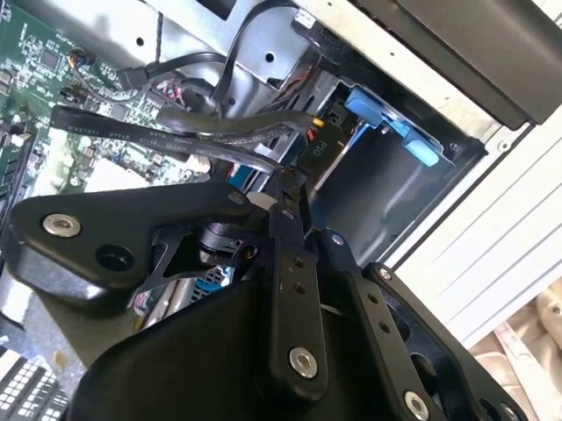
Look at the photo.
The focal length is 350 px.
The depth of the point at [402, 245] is 166 millimetres.
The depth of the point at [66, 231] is 68 millimetres.
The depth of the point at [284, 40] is 185 millimetres.
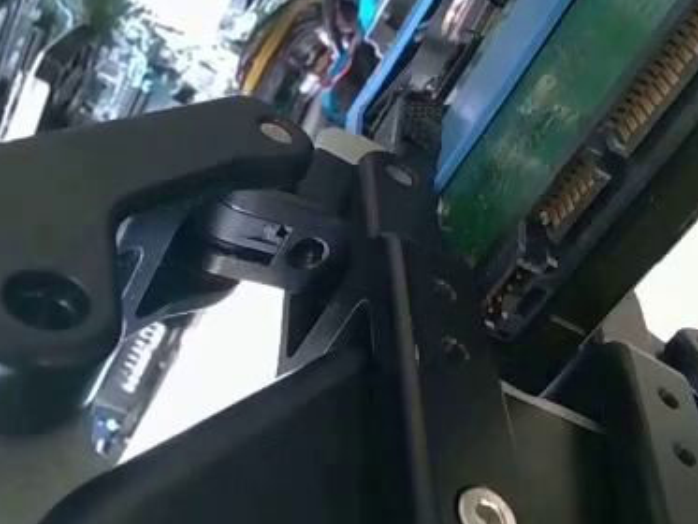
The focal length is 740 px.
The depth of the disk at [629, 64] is 93 millimetres.
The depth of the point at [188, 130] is 97 millimetres.
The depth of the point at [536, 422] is 88 millimetres.
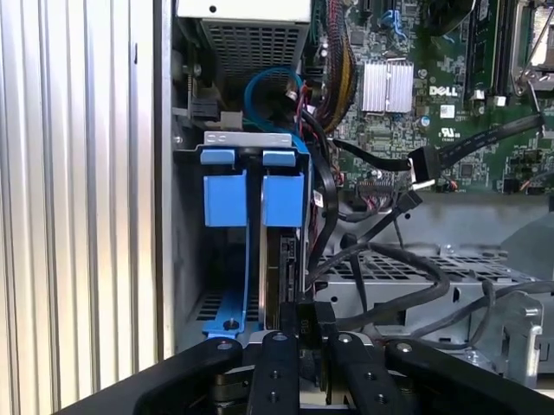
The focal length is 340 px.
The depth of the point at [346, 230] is 323 millimetres.
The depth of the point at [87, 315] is 331 millimetres.
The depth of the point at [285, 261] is 184 millimetres.
